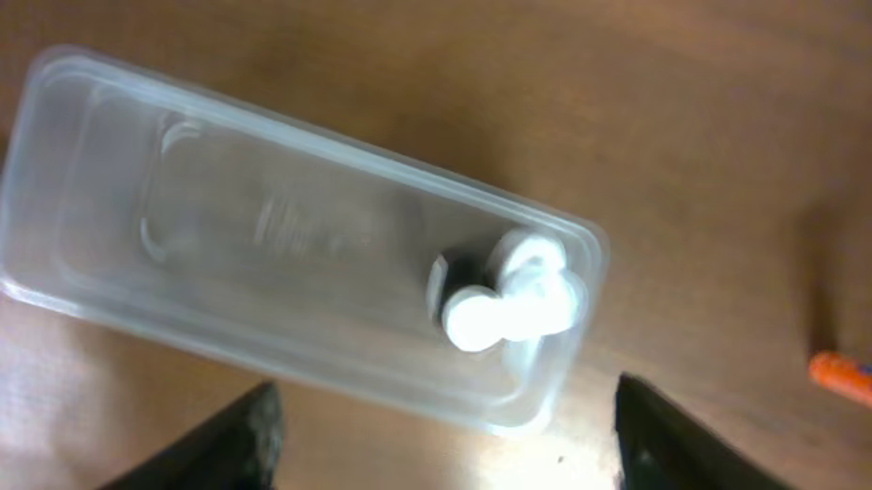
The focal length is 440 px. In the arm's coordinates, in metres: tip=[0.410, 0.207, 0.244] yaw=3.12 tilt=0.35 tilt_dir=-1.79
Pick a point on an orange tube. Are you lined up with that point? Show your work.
Orange tube: pixel (837, 372)
Going straight down, the gripper lands at: (410, 262)
Offset right in the image ≈ 0.347 m
Offset up in the image ≈ -0.090 m
Image right, in the arm's axes = (cos(yaw), sin(yaw)) = (cos(3.12), sin(3.12)) = (-1.000, 0.022)
Image up, in the arm's axes = (-sin(yaw), cos(yaw)) = (-0.022, -1.000)
Move = offset right × image right + offset up × image up = 0.347 × (-1.000, 0.022) + (-0.090) × (-0.022, -1.000) = (-0.345, 0.098) m
Goal = tip + move = (0.410, 0.207) + (-0.345, 0.098) = (0.065, 0.305) m
Distance to move = √((-0.345)² + 0.098²) = 0.359 m
Lined up (within 0.02 m)? 0.359 ≥ 0.02, so no
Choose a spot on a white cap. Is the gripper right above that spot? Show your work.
White cap: pixel (473, 311)
Going straight down, the gripper lands at: (410, 262)
Offset right in the image ≈ 0.031 m
Offset up in the image ≈ -0.011 m
Image right, in the arm's axes = (cos(yaw), sin(yaw)) = (cos(3.12), sin(3.12)) = (-1.000, 0.022)
Image up, in the arm's axes = (-sin(yaw), cos(yaw)) = (-0.022, -1.000)
Move = offset right × image right + offset up × image up = 0.031 × (-1.000, 0.022) + (-0.011) × (-0.022, -1.000) = (-0.031, 0.012) m
Goal = tip + move = (0.410, 0.207) + (-0.031, 0.012) = (0.379, 0.219) m
Distance to move = √((-0.031)² + 0.012²) = 0.033 m
Lined up (within 0.02 m)? 0.033 ≥ 0.02, so no
